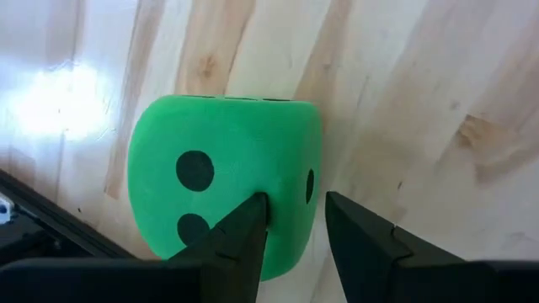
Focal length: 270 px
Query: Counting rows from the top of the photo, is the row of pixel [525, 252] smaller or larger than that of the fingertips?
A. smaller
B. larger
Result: B. larger
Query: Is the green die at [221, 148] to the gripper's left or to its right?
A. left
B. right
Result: A. left
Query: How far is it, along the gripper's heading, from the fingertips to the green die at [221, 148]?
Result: 0.3 inches
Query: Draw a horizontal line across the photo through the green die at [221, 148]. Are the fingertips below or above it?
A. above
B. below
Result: B. below
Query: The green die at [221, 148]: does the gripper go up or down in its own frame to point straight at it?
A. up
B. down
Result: A. up
